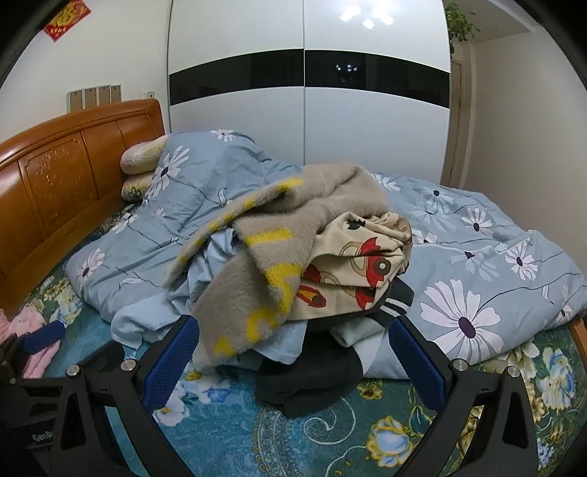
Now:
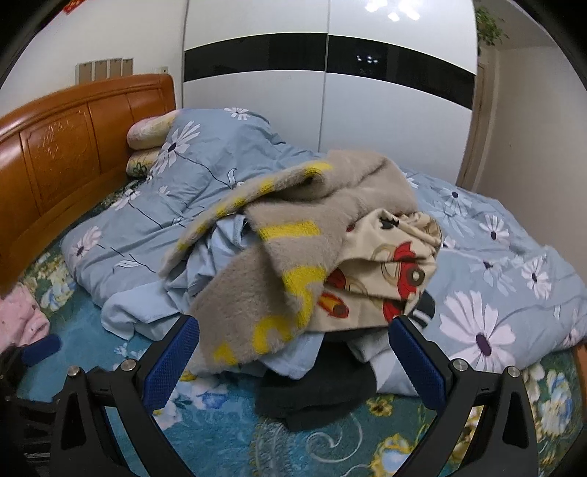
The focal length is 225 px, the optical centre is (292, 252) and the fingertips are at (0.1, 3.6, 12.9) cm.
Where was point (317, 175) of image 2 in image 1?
[289, 190]
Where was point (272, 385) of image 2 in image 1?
[267, 374]
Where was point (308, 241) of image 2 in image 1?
[284, 244]
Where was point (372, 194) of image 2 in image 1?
[342, 200]
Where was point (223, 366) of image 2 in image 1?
[223, 357]
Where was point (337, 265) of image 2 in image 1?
[310, 261]
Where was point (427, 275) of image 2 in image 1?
[394, 265]
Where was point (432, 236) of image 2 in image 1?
[402, 232]
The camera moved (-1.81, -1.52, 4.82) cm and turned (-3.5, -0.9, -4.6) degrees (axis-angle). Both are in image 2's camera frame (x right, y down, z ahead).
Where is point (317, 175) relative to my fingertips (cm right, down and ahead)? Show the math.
Match in image 1: (289, 190)
Lens distortion: too large to triangulate
Depth ≈ 20.9 cm
Right of the camera ≈ 2.5 cm
Down from the camera ≈ -7.4 cm
From the fingertips = (right, down, depth) − fingertips = (2.5, -7.4, 20.9) − (0.1, 3.6, 12.9) = (2.4, -11.0, 8.0) cm
If I closed now, would that point be between the fingertips? no
